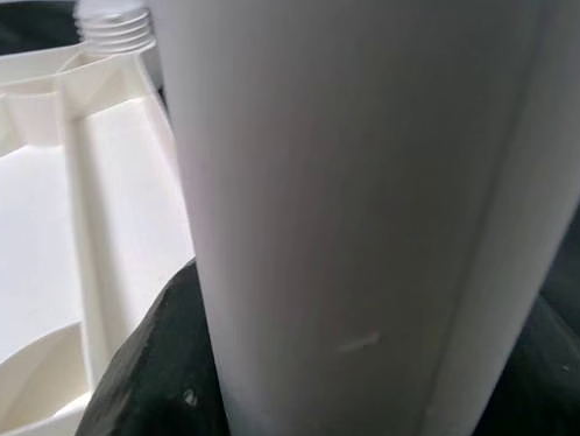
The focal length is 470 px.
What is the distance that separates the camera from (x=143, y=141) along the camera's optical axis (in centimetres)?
28.6

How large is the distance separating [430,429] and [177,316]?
0.036 m

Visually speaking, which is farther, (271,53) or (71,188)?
(71,188)

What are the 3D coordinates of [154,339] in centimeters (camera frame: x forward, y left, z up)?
(6.3, 1.8, -1.6)

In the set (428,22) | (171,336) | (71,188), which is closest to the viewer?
(428,22)

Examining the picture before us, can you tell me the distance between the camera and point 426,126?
4.8 cm

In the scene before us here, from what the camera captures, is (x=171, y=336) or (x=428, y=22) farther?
(x=171, y=336)

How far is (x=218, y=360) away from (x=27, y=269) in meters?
0.166

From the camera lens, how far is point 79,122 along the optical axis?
1.003ft

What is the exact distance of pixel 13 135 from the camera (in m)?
0.302

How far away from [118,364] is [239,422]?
1.8 centimetres

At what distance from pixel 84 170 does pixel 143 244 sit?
0.081 meters

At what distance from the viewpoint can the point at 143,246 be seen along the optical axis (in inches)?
8.07

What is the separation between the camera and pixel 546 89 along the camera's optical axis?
0.153ft

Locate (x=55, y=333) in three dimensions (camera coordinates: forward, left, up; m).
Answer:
(0.154, 0.077, -0.038)

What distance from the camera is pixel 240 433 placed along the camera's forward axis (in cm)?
6.4

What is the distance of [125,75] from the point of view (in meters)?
0.336

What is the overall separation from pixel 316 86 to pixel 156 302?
0.042 metres

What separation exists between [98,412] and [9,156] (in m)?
0.274

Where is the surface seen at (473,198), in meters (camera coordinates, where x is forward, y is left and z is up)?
(0.052, -0.020, 0.002)

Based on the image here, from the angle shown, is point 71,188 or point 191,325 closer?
point 191,325

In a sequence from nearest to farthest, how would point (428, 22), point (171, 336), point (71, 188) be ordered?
point (428, 22), point (171, 336), point (71, 188)

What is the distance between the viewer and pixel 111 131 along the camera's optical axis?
0.974 feet
